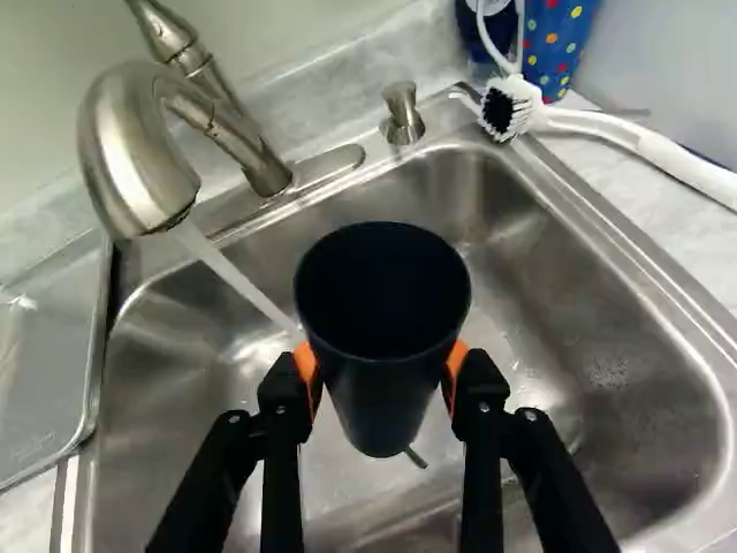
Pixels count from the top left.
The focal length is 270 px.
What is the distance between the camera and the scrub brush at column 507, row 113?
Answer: Estimated at 29.9 centimeters.
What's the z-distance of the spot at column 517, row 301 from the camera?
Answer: It's 41.2 centimeters away.
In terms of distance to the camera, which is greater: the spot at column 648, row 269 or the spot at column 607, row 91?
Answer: Looks like the spot at column 607, row 91.
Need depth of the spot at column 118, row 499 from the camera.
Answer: It's 27.0 centimeters away.
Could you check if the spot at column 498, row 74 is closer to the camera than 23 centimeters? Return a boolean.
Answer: false
